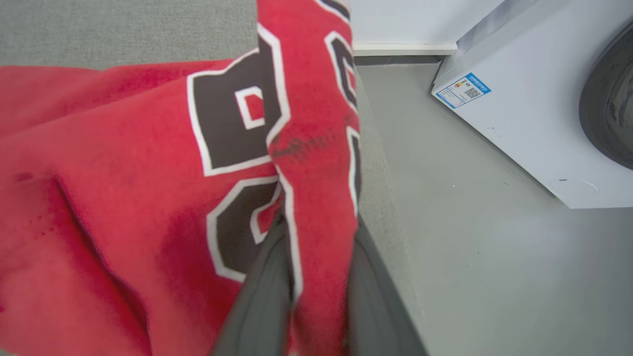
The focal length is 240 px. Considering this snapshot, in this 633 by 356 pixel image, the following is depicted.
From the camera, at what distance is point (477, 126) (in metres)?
0.718

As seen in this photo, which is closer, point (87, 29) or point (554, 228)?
point (87, 29)

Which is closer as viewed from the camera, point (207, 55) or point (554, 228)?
point (207, 55)

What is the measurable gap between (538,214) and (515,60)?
1.815ft

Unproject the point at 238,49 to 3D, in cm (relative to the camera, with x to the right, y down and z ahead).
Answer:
(-5.8, -9.7, 18.4)

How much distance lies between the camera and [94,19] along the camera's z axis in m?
0.155

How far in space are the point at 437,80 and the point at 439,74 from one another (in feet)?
0.063

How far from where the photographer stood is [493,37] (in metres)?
0.554

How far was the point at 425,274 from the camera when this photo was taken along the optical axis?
0.622 m

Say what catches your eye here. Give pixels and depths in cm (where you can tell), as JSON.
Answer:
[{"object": "white box-shaped appliance", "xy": [519, 123], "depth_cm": 64.7}, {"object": "smooth grey floor", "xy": [470, 222], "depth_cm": 69.2}, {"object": "small blue-edged label", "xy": [464, 90], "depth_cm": 64.3}, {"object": "garment", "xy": [123, 174]}]

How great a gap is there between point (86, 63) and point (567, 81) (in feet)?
2.630

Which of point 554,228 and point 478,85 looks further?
point 554,228

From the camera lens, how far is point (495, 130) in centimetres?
69.8

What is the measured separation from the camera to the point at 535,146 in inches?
26.79

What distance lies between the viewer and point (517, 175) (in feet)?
2.565

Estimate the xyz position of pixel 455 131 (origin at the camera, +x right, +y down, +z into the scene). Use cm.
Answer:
(43.4, -13.8, 73.9)

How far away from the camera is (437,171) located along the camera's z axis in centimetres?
69.2

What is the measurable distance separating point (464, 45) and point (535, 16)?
0.632 ft
